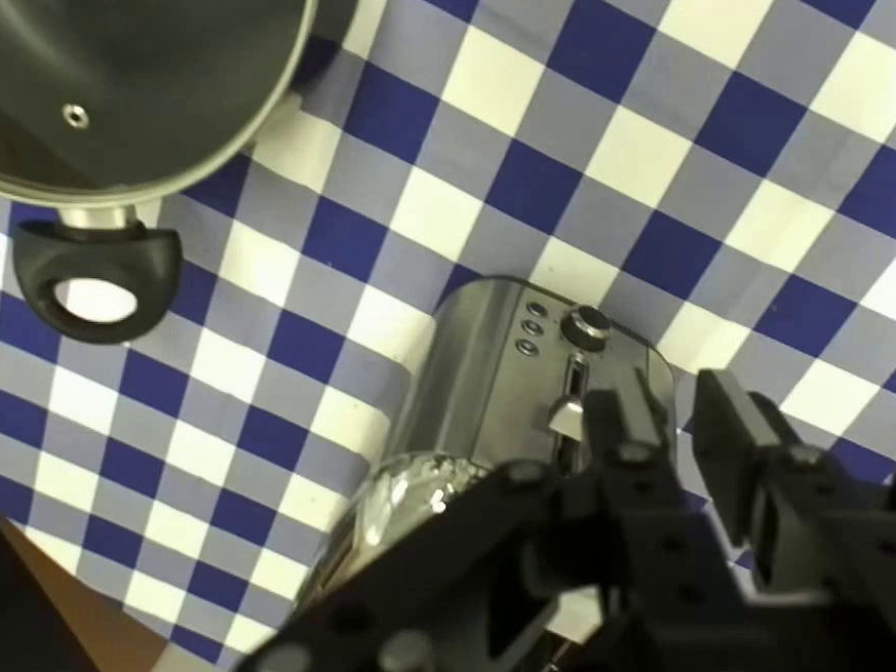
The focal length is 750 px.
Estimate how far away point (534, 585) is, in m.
0.119
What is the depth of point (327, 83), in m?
0.401
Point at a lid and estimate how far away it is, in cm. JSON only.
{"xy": [81, 81], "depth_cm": 40.2}
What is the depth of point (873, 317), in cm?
42.4
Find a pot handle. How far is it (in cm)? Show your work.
Pixel: (131, 255)
Edges: (19, 283), (178, 279)
Size in pixels = √((178 − 19)² + (283 − 279)²) = 159 px
Real size ≈ 7.4 cm
Depth = focal length × real size / size in pixels = 750 × 7.4 / 159 = 34.9 cm
